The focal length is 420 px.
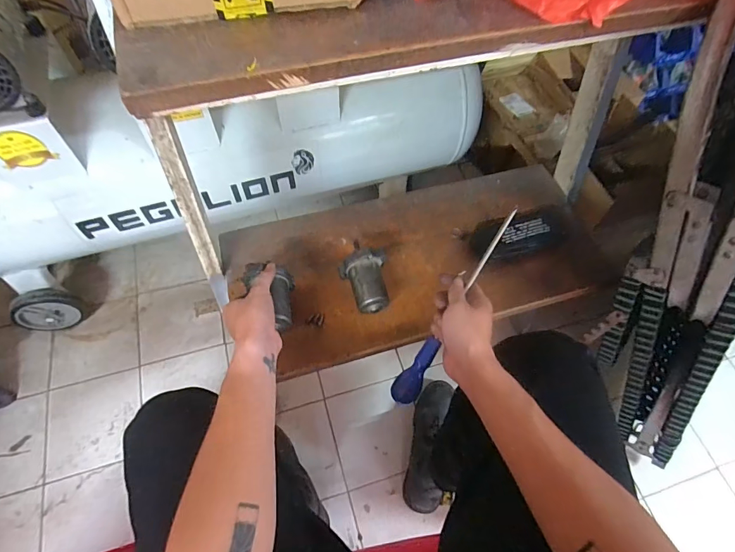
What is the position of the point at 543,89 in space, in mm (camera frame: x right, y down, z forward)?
(524, -554, 1240)

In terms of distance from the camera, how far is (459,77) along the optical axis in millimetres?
839

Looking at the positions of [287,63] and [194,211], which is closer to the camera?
[287,63]

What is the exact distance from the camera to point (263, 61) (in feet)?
1.07

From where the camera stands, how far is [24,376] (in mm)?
924

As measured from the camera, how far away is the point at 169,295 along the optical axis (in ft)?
3.44

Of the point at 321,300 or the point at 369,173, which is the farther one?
the point at 369,173

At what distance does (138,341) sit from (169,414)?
0.62 meters

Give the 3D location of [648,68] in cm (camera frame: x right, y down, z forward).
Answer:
(77.8, -57.3, 115.4)

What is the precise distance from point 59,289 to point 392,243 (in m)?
0.78

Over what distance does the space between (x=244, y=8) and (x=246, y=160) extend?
1.592ft

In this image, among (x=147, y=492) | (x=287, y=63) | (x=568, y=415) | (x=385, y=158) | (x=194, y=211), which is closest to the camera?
(x=287, y=63)

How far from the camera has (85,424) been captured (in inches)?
35.31

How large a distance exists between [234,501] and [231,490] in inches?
0.40

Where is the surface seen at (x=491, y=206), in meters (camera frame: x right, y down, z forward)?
(0.219, -0.123, 0.736)

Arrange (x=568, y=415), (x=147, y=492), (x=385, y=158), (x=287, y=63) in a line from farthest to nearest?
1. (x=385, y=158)
2. (x=568, y=415)
3. (x=147, y=492)
4. (x=287, y=63)

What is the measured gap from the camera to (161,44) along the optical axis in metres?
0.33

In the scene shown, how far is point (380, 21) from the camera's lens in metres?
0.36

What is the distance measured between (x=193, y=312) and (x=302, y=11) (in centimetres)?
83.5

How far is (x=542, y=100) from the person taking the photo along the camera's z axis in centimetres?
125.7

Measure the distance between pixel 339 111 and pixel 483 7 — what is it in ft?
1.51

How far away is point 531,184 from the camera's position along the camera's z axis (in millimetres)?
772

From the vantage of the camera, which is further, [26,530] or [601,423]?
[26,530]
